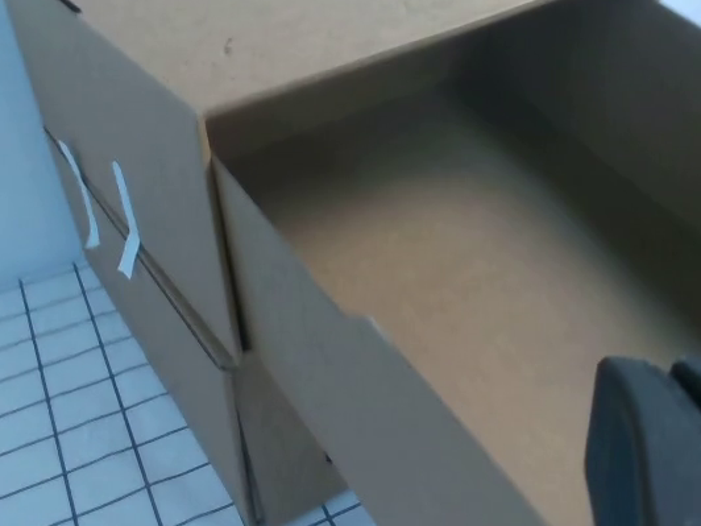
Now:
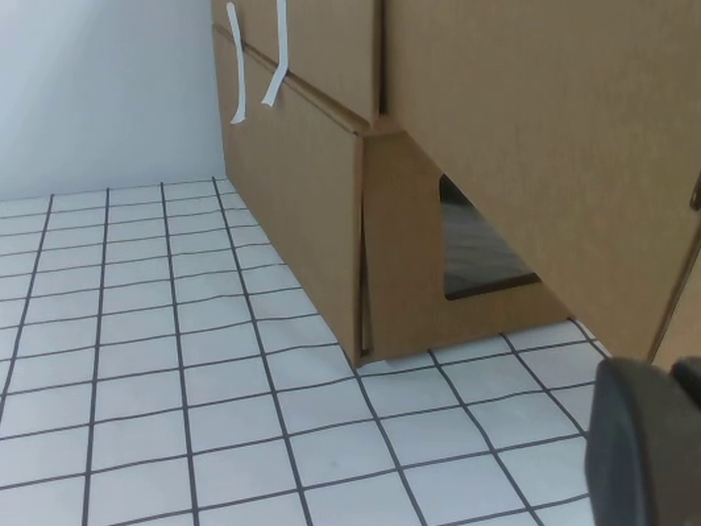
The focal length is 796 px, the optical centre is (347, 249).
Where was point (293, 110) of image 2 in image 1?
[154, 292]
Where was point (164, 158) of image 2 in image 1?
[20, 263]
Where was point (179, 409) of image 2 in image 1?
out of view
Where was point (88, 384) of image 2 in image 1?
out of view
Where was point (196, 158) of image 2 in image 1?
[56, 256]
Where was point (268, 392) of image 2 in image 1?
out of view
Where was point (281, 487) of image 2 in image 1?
out of view
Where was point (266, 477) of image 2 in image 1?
out of view
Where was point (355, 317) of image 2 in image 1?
[246, 497]
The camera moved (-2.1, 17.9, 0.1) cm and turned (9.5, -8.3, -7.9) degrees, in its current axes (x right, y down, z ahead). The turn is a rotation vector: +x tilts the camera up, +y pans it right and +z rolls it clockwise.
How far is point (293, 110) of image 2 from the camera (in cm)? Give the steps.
In image 1: (154, 292)
Lens distortion: small
Corrected for the turn = (154, 292) rotated by (-9.5, 8.3, 7.9) degrees = (257, 405)
Shift in y = 405 - 110 = 295 px
Pixels from centre = 405 - 249 = 156 px
Depth = (focal length * move down - pixels from centre * move ahead) / shift = (796 * 17.9 - 156 * 0.1) / 295 = (14248.4 - 15.6) / 295 = 14232.8 / 295 = 48.2 cm
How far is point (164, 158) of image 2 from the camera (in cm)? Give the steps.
In image 1: (20, 263)
Lens distortion: small
Corrected for the turn = (20, 263) rotated by (-9.5, 8.3, 7.9) degrees = (137, 356)
Shift in y = 356 - 158 = 198 px
Pixels from centre = 356 - 249 = 107 px
Depth = (focal length * move down - pixels from centre * move ahead) / shift = (796 * 17.9 - 107 * 0.1) / 198 = (14248.4 - 10.7) / 198 = 14237.7 / 198 = 71.9 cm
